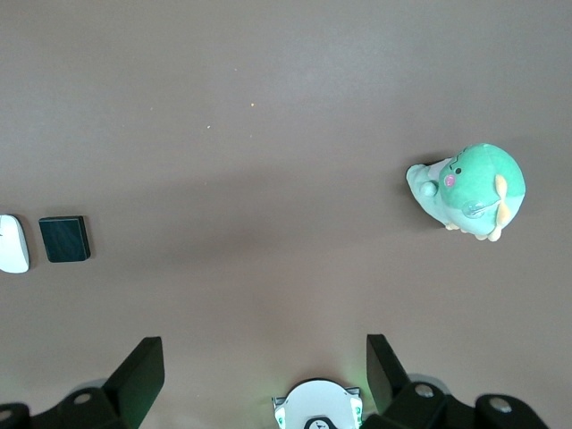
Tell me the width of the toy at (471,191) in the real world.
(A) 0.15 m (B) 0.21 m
(A)
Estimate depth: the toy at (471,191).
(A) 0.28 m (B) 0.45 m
(B)
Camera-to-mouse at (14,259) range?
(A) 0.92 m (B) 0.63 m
(B)
